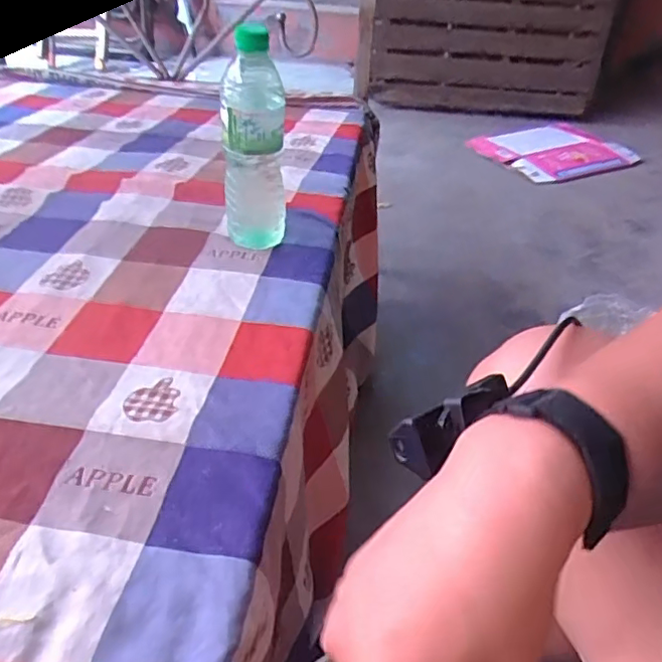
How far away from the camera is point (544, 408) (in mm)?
241

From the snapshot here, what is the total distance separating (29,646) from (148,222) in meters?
0.463

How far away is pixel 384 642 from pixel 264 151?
471mm

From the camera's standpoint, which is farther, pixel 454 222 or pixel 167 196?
pixel 454 222

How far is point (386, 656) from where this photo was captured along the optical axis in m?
0.199

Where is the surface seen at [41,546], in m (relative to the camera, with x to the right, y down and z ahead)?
(-0.173, 0.129, 0.342)

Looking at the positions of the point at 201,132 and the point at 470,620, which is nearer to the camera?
the point at 470,620

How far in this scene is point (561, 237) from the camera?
1549 mm

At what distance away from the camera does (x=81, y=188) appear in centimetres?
71.7

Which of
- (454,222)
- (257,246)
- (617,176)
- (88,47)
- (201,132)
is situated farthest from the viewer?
(88,47)

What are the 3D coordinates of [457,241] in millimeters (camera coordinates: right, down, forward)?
(324, -229, 1470)

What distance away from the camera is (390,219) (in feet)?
4.907

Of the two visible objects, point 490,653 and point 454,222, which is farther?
point 454,222

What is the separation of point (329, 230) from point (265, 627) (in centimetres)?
44.1

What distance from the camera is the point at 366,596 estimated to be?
217mm

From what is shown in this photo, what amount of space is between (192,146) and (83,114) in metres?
0.235

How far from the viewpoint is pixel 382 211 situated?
1.538 meters

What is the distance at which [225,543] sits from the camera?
1.148ft

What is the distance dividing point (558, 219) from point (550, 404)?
60.40 inches

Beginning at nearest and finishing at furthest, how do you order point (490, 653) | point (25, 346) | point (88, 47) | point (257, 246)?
point (490, 653) → point (25, 346) → point (257, 246) → point (88, 47)

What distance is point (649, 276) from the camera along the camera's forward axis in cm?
141.0

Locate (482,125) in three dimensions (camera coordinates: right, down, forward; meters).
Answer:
(0.558, -0.758, 2.109)

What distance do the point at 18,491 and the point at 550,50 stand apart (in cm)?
248.6
